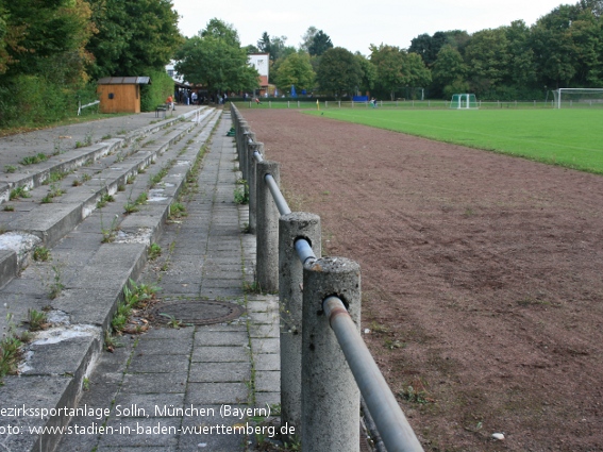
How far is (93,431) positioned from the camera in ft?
10.9

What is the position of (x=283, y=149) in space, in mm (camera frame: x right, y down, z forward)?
(-569, -2417, 22141)

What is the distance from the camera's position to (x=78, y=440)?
3226 mm

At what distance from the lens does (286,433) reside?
3240 mm

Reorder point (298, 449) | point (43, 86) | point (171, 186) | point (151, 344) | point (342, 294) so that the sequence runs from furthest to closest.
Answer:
point (43, 86)
point (171, 186)
point (151, 344)
point (298, 449)
point (342, 294)

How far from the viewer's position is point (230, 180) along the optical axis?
12943 millimetres

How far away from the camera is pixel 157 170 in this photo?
12443 mm

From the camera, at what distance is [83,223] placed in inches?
292

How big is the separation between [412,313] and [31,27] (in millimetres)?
16988

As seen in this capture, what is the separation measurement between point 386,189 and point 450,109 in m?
64.4

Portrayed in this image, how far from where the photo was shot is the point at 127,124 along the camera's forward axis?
23.9 meters

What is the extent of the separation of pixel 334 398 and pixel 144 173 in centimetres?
1002

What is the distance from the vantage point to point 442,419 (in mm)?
3784

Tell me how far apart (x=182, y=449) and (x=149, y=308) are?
215cm

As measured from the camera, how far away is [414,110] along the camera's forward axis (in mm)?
69168

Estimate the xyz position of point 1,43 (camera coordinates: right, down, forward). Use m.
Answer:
(-6.93, -4.23, 16.34)

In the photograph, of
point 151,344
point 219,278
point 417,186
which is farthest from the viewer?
point 417,186

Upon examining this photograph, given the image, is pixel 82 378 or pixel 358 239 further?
pixel 358 239

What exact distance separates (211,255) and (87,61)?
3093 centimetres

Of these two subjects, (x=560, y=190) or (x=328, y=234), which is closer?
(x=328, y=234)

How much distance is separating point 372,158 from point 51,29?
9872mm

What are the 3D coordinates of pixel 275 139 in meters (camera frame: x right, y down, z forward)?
(-0.98, -3.32, 27.01)
